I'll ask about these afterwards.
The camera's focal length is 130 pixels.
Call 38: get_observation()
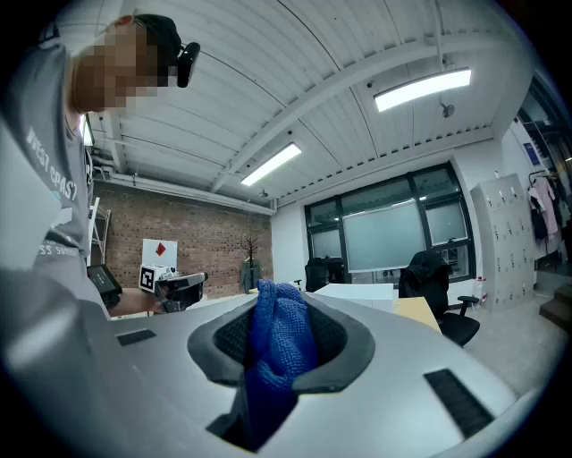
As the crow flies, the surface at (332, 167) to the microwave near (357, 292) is 2.60 metres.
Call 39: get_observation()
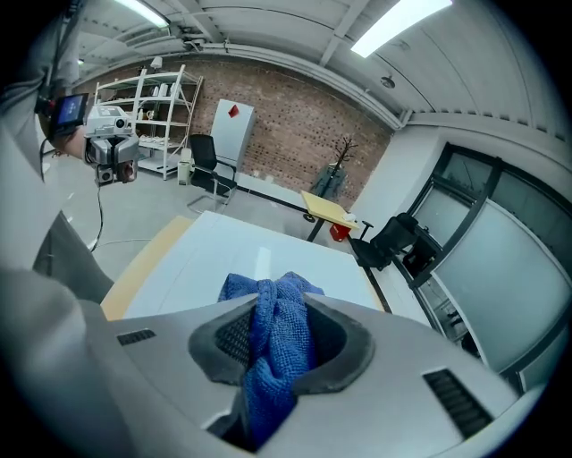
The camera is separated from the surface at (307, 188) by 2.89 metres.
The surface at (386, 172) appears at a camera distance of 2.22 metres.
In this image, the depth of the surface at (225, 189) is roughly 1.67 metres.
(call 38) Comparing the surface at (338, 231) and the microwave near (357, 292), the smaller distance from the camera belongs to the microwave near (357, 292).
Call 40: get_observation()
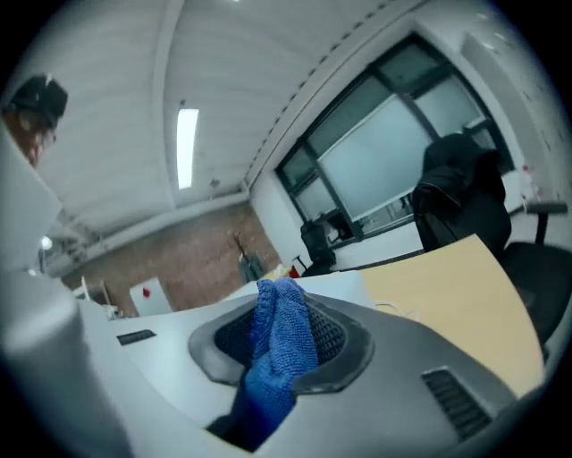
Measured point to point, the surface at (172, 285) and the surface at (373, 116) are 4.57 metres apart.
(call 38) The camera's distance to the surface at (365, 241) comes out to 2.70 metres.
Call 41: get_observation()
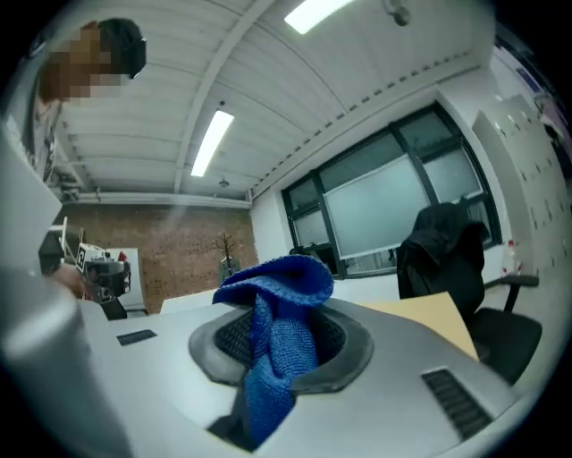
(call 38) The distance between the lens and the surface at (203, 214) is 2.83 metres.
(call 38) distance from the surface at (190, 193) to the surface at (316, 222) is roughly 3.12 metres
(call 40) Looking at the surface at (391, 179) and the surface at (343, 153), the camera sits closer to the surface at (391, 179).
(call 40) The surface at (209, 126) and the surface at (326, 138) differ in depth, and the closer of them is the surface at (209, 126).
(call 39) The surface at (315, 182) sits 2.71 metres from the camera.
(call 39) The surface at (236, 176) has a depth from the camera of 2.45 metres.
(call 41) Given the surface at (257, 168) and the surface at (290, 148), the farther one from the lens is the surface at (257, 168).
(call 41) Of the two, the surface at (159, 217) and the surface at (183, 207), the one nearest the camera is the surface at (159, 217).
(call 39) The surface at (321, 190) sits 2.68 metres from the camera.
